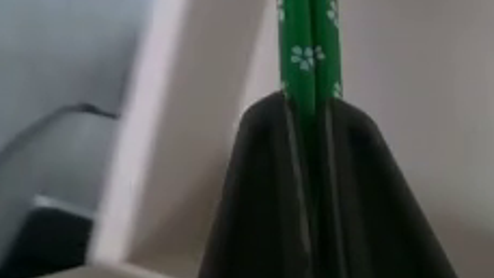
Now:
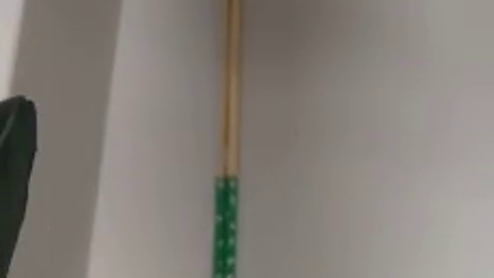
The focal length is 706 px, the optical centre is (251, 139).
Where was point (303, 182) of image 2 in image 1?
out of view
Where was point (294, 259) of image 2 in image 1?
[468, 39]
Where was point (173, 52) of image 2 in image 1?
out of view
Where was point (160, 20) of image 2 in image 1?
out of view
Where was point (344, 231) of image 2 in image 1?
out of view
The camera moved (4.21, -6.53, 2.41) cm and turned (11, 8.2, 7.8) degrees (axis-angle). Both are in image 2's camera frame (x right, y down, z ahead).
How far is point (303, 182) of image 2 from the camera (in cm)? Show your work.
In image 1: out of view, so can't triangulate
Depth ≈ 45.0 cm
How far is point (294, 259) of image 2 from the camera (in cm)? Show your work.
In image 1: (468, 39)
Lens distortion: small
Without the rotation = (468, 39) rotated by (-11, -8.2, -7.8) degrees = (354, 155)
Parallax in y = 155 - 259 = -104 px
Pixels from centre = 155 - 139 = 16 px
Depth = (focal length × move down - pixels from centre × move ahead) / parallax = (706 × (-6.53) - 16 × 2.41) / (-104) = (-4610.18 - 38.56) / (-104) = -4648.74 / (-104) = 44.7 cm
